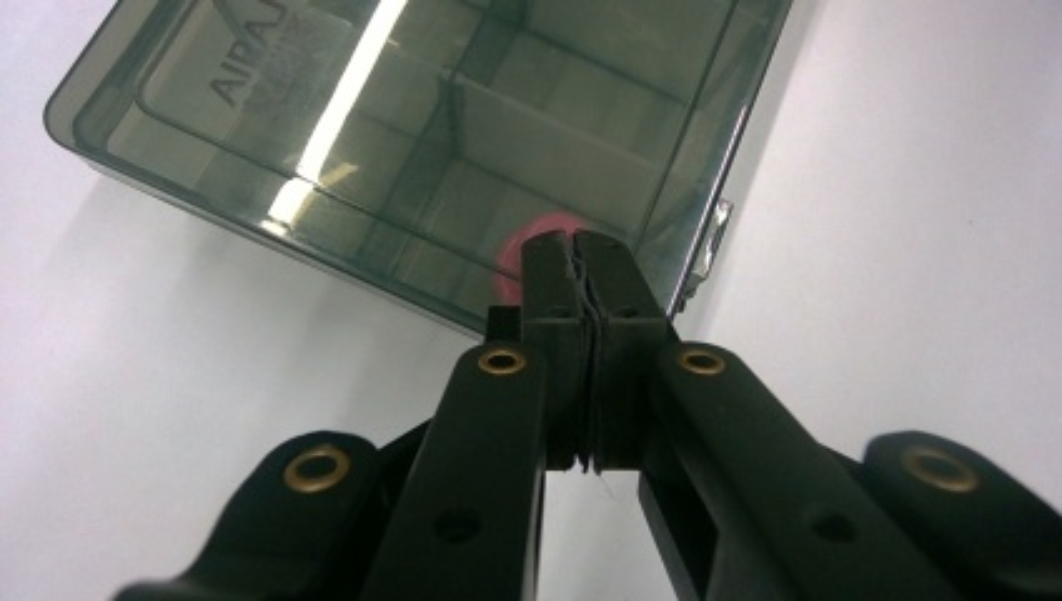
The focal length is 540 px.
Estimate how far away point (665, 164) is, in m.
0.166
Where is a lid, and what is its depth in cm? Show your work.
Position in the image: (391, 133)
Edge pixels: (101, 165), (725, 165)
Apparent size = 725 − 101 = 624 px
True size ≈ 13.2 cm
Distance = focal length × true size / apparent size = 540 × 13.2 / 624 = 11.4 cm
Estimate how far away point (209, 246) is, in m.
0.149
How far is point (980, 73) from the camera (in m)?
0.186
